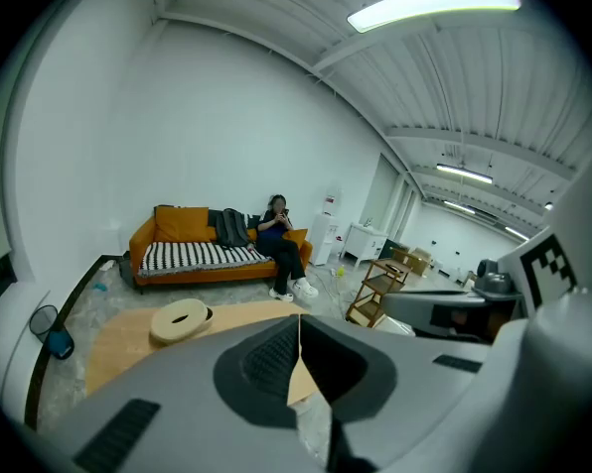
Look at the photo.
[request] camera to the orange sofa at (184, 224) distance pls
[A] 1.23 m
[B] 0.64 m
[reply] [A]
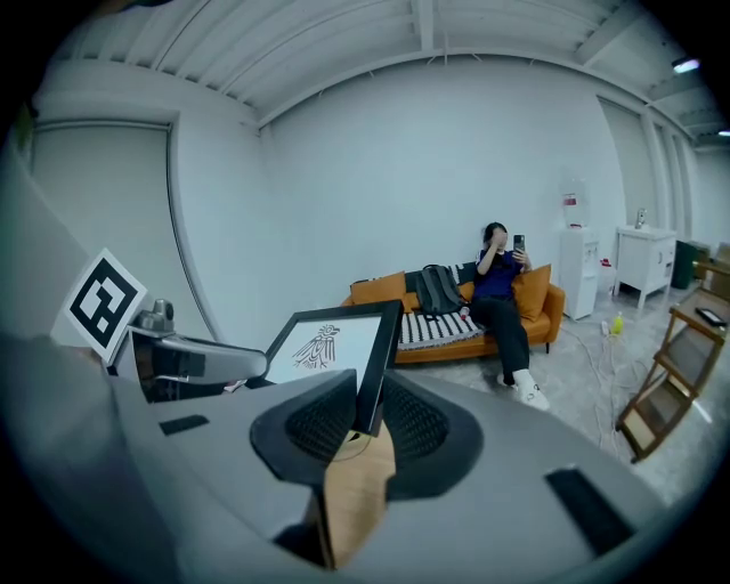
[request] camera to the person at (502, 291) distance pls
[A] 0.44 m
[B] 0.68 m
[C] 1.61 m
[D] 1.05 m
[reply] [D]
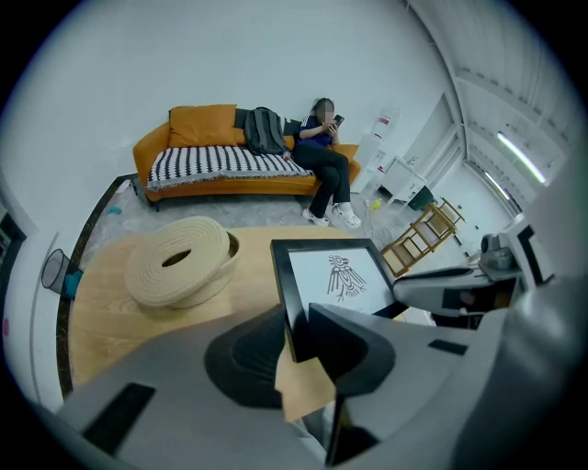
[request] camera to the seated person at (322, 157) distance pls
[A] 0.41 m
[B] 0.27 m
[C] 0.62 m
[D] 0.94 m
[reply] [D]
